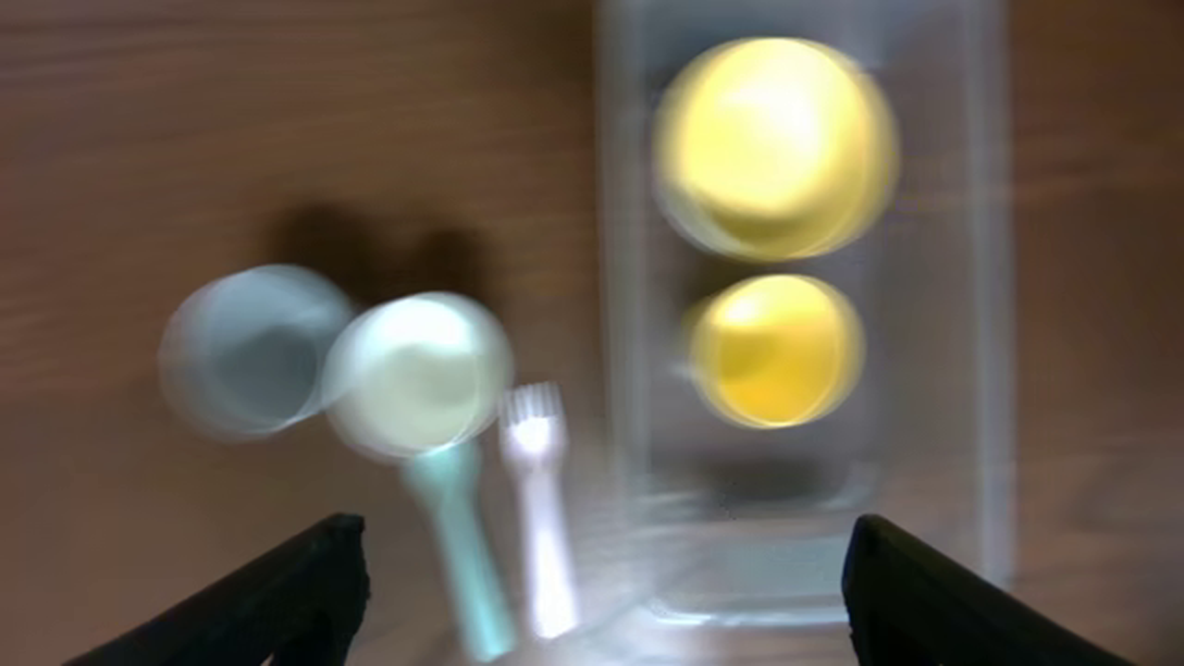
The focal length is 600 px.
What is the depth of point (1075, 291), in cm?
40.0
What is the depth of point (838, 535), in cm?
39.3
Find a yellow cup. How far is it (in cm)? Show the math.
Location: (774, 330)
Edge pixels: (777, 276), (777, 426)
Size in pixels = 426 − 276 = 150 px
Physical size ≈ 8.1 cm
Distance from the camera = focal length × physical size / size in pixels = 600 × 8.1 / 150 = 32.4 cm
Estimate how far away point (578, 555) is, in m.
0.383
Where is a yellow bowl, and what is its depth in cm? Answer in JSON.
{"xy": [774, 137], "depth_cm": 34.3}
